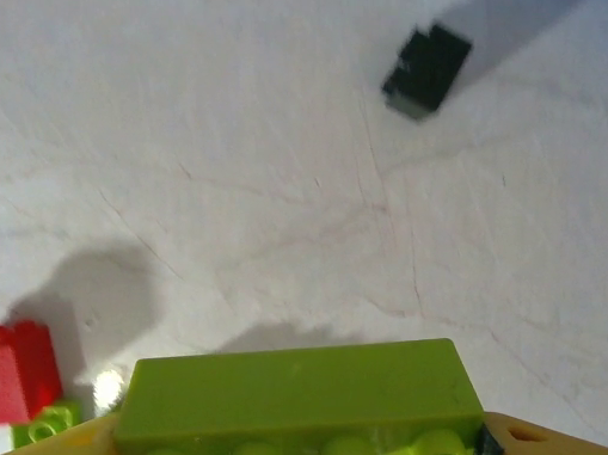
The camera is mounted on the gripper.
1. For the black lego at (428, 69), is its width over 40 mm? Return a boolean.
False
2. Now determine: the lime green lego at (298, 437) or the black lego at (428, 69), which is farther from the camera?
black lego
3. How far back from the lens is the red lego at (1, 372) (mm)?
212
